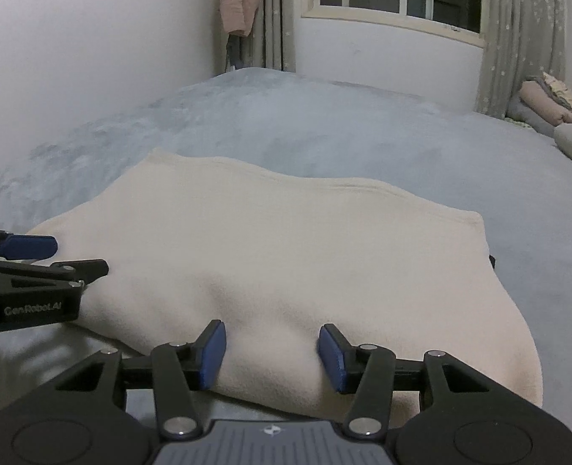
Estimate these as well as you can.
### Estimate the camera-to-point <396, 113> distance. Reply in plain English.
Depth: 73.7 centimeters.

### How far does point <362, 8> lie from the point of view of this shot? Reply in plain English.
Point <362, 8> sits about 190.3 centimeters away.

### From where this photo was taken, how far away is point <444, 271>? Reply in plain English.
Depth: 17.7 centimeters.

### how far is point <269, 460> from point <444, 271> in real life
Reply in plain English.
16.7 centimeters

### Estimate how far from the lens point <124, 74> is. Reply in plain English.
Estimated at 139.5 centimeters.

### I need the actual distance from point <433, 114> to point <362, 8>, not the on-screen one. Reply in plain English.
Roughly 175.2 centimeters in a straight line.

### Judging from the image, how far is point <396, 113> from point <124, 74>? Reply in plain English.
About 143.4 centimeters, straight-line.

